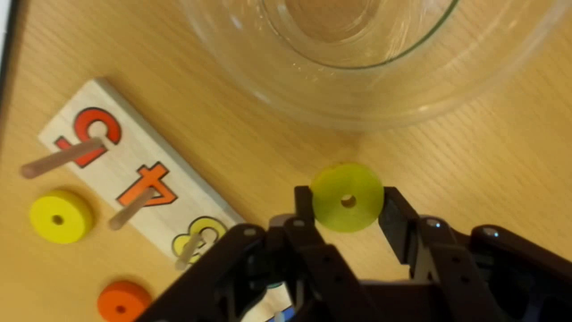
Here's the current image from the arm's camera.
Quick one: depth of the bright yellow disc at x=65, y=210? Somewhere near 212 millimetres.
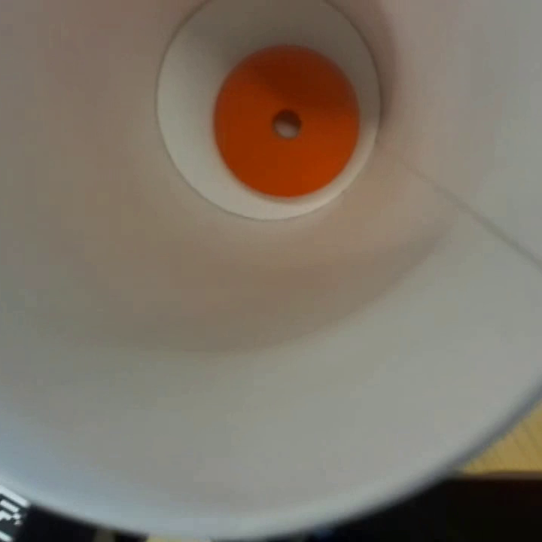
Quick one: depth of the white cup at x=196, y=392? Somewhere near 83 millimetres.
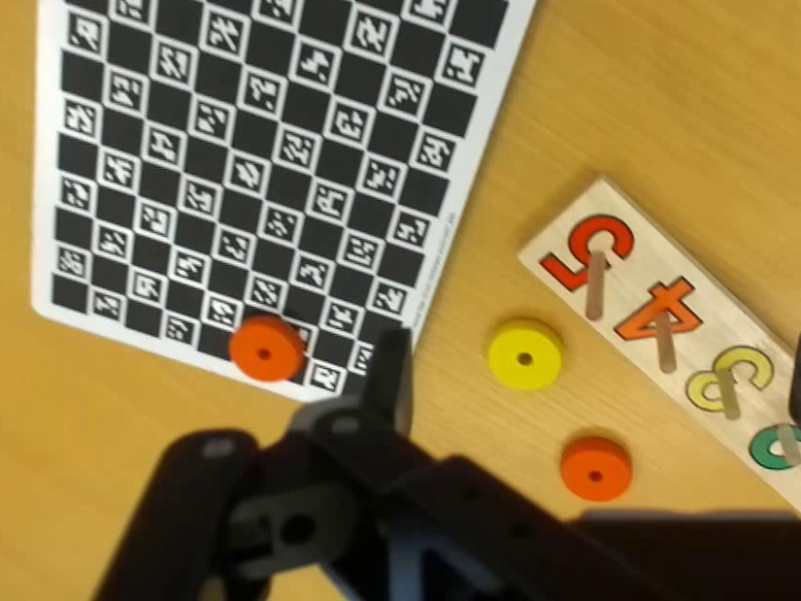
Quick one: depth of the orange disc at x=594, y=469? Somewhere near 367 millimetres.
